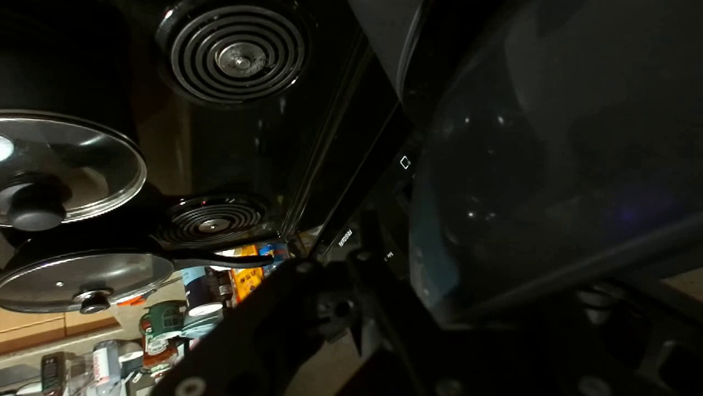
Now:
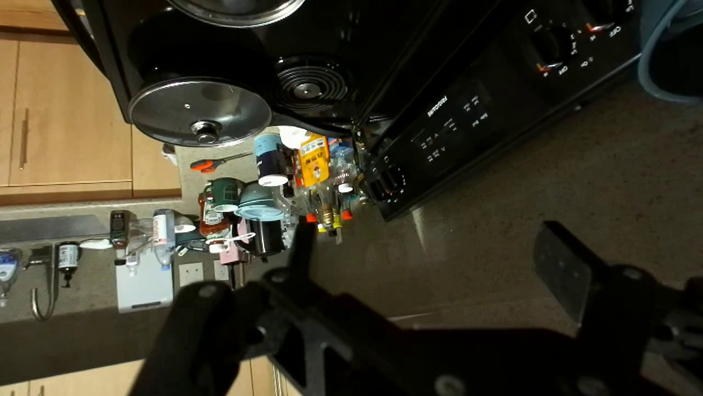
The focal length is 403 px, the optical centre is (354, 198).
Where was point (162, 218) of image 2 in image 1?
[103, 352]
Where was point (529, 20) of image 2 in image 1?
[405, 165]
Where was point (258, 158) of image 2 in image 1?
[186, 288]
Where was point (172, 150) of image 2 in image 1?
hidden
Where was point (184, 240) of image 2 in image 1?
[135, 368]
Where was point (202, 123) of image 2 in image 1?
[88, 293]
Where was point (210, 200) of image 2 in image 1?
[148, 331]
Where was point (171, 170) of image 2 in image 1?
hidden
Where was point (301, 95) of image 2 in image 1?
[208, 230]
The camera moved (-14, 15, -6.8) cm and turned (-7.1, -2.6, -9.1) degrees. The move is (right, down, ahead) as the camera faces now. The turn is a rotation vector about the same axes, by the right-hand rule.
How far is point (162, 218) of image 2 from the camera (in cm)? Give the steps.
Same point in image 1: (103, 352)
Lens distortion: small
Without the rotation = (103, 352) rotated by (7.1, 2.6, 9.1) degrees = (119, 257)
Parallax in x = 119 - 162 = -43 px
Pixels from centre = 119 - 354 = -235 px
Depth = (focal length · move right - pixels from centre · move ahead) / parallax = (403 · (-14) - (-235) · (-6.8)) / (-43) = (-5642 - 1598) / (-43) = -7240 / (-43) = 168.4 cm
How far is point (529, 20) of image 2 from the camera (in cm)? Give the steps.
Same point in image 1: (405, 165)
Lens distortion: small
Without the rotation = (405, 165) rotated by (7.1, 2.6, 9.1) degrees = (433, 124)
Parallax in y = 124 - 20 = 104 px
Pixels from centre = 124 - 198 = -74 px
Depth = (focal length · move down - pixels from centre · move ahead) / parallax = (403 · 15 - (-74) · (-6.8)) / 104 = (6045 - 503.2) / 104 = 5541.8 / 104 = 53.3 cm
